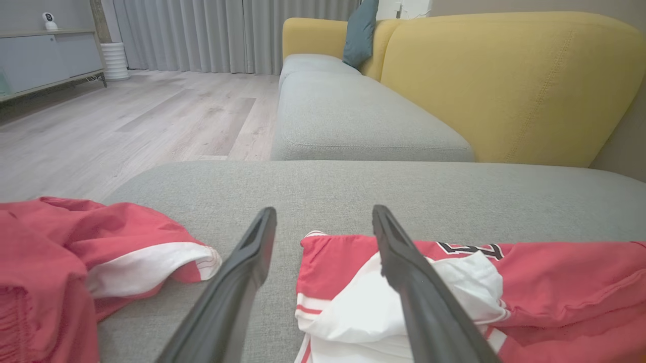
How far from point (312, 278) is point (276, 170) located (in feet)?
0.827

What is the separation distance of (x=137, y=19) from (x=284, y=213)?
404.2cm

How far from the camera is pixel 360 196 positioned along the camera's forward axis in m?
0.339

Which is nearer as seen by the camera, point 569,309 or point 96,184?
point 569,309

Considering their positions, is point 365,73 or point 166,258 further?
point 365,73

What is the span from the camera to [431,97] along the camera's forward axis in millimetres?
957

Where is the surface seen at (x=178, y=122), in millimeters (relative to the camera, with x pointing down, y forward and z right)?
(-468, 1618, -957)

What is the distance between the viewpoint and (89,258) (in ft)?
0.609

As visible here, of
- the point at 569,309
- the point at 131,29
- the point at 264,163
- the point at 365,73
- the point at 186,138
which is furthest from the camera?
the point at 131,29

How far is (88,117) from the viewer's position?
159.9 centimetres

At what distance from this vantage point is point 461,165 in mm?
467

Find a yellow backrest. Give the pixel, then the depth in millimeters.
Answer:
(514, 85), 600 millimeters

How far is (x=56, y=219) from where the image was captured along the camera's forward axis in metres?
0.187

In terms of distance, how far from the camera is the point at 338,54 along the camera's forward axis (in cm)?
250.6

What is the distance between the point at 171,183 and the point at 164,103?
2024 mm

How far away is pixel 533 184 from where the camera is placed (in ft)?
1.325

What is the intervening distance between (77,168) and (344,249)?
1412mm

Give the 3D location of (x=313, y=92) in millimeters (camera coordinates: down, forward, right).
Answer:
(-390, 951, -36)
